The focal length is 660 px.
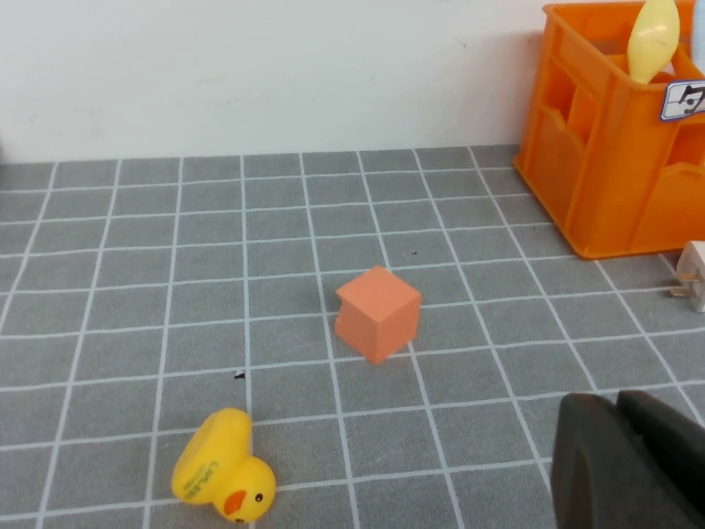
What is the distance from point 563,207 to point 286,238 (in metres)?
0.201

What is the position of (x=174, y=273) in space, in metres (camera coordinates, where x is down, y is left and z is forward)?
(0.000, 0.116, 0.446)

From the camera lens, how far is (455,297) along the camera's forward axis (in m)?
0.437

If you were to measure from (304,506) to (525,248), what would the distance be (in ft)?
0.828

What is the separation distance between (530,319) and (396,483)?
0.493 ft

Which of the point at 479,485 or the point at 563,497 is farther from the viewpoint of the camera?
the point at 479,485

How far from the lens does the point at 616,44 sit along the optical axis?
0.504 m

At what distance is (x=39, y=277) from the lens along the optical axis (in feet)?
1.447

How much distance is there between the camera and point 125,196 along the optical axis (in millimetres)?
513

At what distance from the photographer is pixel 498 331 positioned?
41.4 cm

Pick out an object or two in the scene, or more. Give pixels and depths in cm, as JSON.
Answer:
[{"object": "duck", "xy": [224, 483], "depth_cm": 29.6}, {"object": "orange cube", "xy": [377, 313], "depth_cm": 37.0}, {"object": "spoon", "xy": [653, 34], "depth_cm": 43.2}]

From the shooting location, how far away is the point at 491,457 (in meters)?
0.345

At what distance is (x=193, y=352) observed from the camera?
15.48 inches

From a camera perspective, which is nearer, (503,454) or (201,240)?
(503,454)

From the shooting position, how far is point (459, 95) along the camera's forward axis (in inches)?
21.85

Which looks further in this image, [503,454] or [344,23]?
[344,23]

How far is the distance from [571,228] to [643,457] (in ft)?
1.333

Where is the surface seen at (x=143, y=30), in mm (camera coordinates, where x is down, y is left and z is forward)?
(-178, 149, 489)
